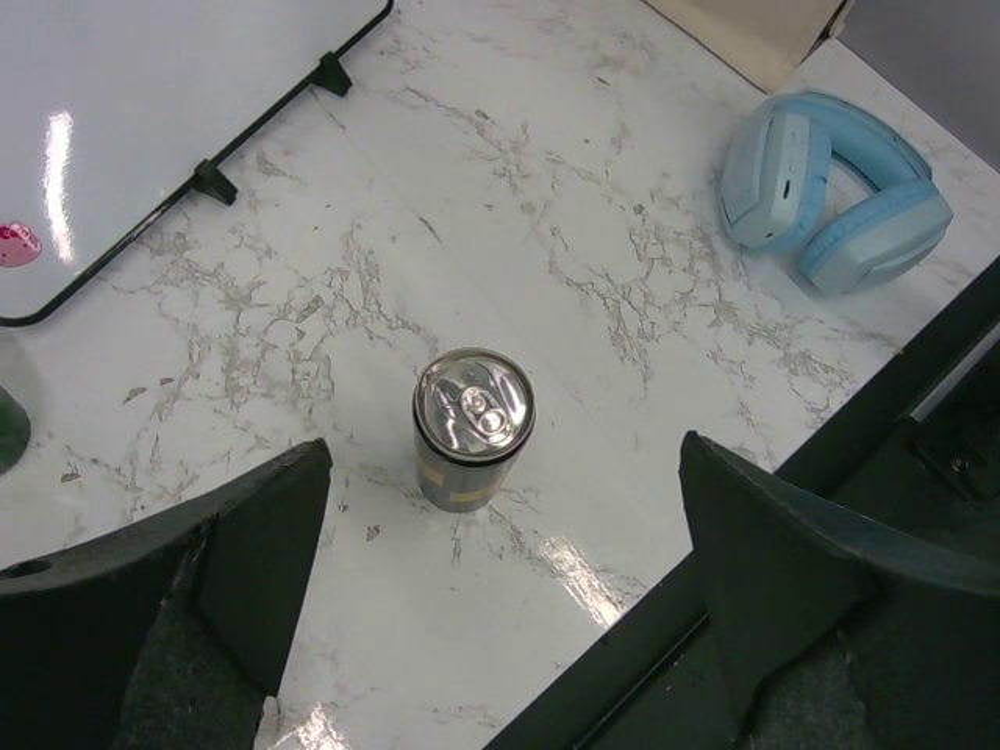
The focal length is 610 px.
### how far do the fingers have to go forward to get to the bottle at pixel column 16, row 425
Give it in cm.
13.0 centimetres.

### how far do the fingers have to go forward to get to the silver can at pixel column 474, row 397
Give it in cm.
8.8 centimetres.

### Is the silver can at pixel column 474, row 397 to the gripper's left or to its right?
Left.

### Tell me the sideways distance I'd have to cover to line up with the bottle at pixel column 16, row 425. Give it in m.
Left: 0.295 metres.

